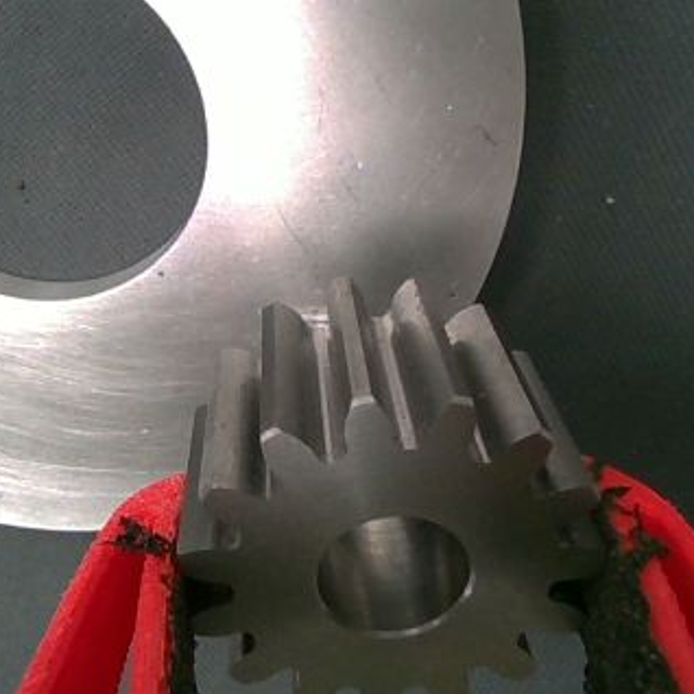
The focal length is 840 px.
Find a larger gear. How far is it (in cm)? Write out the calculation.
Location: (391, 496)
Edges: (186, 500), (596, 500)
Size in the image = 596 − 186 = 410 px
Actual size ≈ 3.9 cm
Distance from the camera = focal length × actual size / size in the image = 840 × 3.9 / 410 = 8.0 cm
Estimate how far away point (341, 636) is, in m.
0.084
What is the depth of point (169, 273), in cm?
12.4
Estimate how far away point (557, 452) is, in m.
0.081
